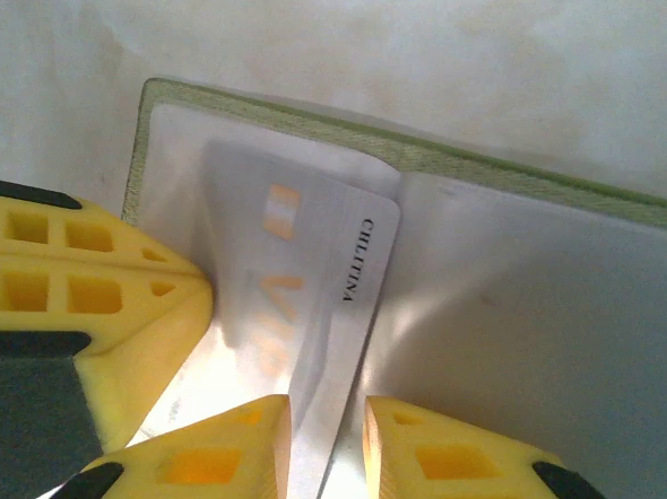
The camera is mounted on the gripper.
how far away is the credit card at <306, 280> from the camera in this shot
(A) 0.221 meters
(B) 0.103 meters
(B) 0.103 meters
Distance of the credit card at <306, 280> relative to the surface at <592, 146>?
(A) 0.115 meters
(B) 0.062 meters
(B) 0.062 meters
the depth at the surface at <395, 331>?
(A) 0.285 meters
(B) 0.164 meters
(C) 0.095 meters
(D) 0.055 meters
(C) 0.095 meters
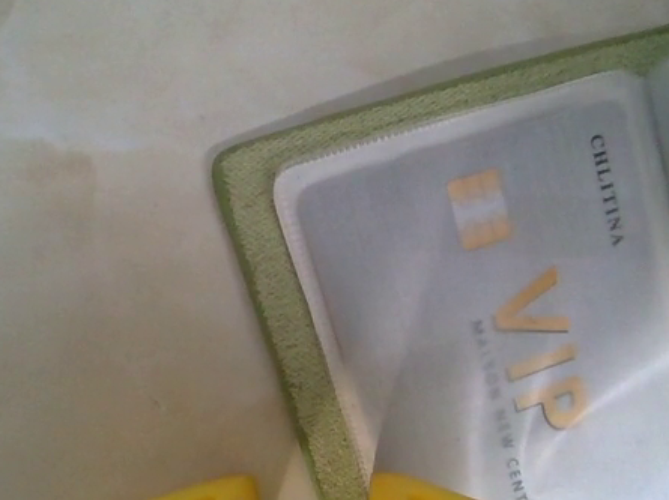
how far away is the olive-tan card holder at <284, 326> from the camera in this shot
(A) 0.092 meters
(B) 0.009 meters
(C) 0.020 meters
(D) 0.043 meters
(A) 0.092 meters
Distance of the pale credit card at <511, 326> relative to the surface at <549, 478>?
(A) 0.040 meters
(B) 0.028 meters
(B) 0.028 meters
the depth at the pale credit card at <511, 326>?
(A) 0.154 meters
(B) 0.102 meters
(B) 0.102 meters
